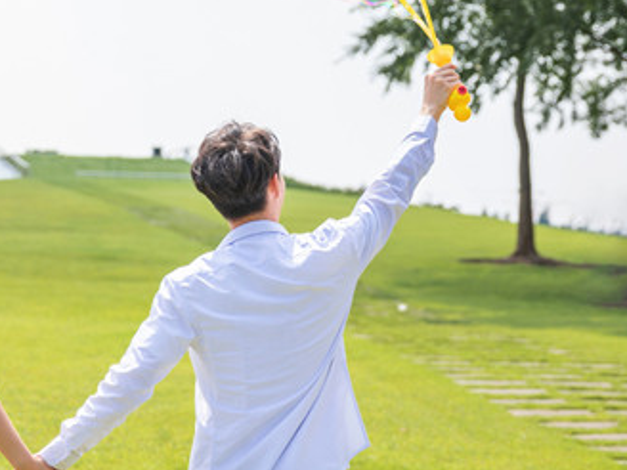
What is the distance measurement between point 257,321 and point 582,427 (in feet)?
24.7

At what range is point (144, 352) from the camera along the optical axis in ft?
9.56

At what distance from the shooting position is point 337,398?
3.08 meters

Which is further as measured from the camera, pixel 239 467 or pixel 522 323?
pixel 522 323

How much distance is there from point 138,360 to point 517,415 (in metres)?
7.84

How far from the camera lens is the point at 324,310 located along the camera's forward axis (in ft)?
9.86

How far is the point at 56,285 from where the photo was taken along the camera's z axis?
21.5 m

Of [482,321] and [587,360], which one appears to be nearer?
[587,360]

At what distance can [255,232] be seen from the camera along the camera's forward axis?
118 inches

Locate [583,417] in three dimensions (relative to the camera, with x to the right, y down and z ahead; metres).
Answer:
(2.45, 1.66, 10.37)

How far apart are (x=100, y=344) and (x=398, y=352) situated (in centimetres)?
388

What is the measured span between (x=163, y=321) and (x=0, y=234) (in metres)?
27.9

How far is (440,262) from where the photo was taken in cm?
2937

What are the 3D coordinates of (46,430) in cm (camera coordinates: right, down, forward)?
(-213, 157, 891)

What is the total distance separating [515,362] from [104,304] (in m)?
7.70

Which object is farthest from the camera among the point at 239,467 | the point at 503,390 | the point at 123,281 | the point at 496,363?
the point at 123,281

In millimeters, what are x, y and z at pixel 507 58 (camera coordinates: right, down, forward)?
(3969, -3627, 23450)

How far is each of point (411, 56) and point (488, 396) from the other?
1690 centimetres

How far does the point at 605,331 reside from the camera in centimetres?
1814

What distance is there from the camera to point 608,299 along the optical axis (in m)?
24.7

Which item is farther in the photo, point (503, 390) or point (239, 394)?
point (503, 390)

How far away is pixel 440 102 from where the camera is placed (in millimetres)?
3423

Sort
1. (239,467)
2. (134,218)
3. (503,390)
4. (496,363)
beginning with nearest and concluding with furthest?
1. (239,467)
2. (503,390)
3. (496,363)
4. (134,218)
